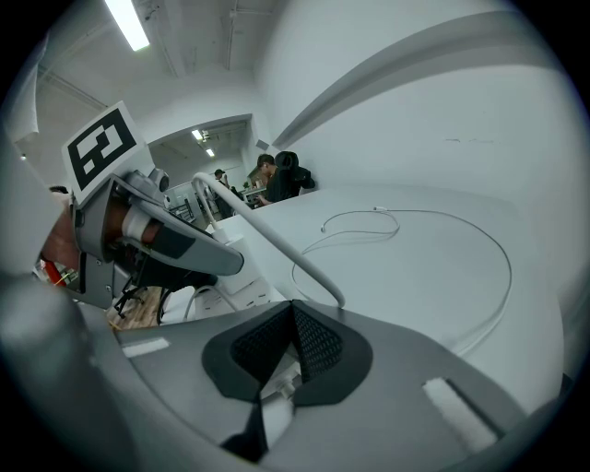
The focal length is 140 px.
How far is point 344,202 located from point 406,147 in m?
0.618

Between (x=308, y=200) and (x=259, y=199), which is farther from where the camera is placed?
(x=259, y=199)

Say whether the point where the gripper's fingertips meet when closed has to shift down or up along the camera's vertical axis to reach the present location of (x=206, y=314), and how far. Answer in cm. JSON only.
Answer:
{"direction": "down", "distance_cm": 4.3}

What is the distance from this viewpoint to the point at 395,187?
61.1 cm

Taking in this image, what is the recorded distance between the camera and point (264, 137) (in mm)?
2169

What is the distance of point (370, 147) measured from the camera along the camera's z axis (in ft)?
2.792

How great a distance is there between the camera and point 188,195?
172.54 inches

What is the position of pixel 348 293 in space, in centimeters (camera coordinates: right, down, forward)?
(6.3, 7.2, 15.2)

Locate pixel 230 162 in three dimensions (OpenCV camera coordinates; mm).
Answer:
(-2435, -2645, 4571)

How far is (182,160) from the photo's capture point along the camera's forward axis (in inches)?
152.24

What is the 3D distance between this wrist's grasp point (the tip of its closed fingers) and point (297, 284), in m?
0.084

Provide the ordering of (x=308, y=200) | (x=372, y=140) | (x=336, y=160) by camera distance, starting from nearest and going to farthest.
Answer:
1. (x=308, y=200)
2. (x=372, y=140)
3. (x=336, y=160)

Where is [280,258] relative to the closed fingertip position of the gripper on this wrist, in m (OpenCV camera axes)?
(-0.020, -0.005, 0.153)

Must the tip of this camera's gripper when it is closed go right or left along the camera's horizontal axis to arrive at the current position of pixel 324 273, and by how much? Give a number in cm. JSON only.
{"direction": "right", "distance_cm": 5.1}

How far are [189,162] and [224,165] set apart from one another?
1.334 metres

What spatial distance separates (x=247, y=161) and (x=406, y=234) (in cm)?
555.8

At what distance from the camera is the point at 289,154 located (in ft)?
4.668

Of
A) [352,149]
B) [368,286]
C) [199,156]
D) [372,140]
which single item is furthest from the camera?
[199,156]

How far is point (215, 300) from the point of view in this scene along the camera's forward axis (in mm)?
148

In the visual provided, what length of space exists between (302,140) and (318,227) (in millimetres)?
1747

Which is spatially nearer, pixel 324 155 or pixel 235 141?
pixel 324 155

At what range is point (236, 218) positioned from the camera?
73.4cm

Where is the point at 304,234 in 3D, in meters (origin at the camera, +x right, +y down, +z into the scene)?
(0.023, 0.003, 0.332)

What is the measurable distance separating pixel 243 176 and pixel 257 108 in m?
3.245

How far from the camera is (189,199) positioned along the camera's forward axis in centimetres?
444.0

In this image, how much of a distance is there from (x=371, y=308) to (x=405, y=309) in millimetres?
36

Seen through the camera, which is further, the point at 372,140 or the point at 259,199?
the point at 259,199
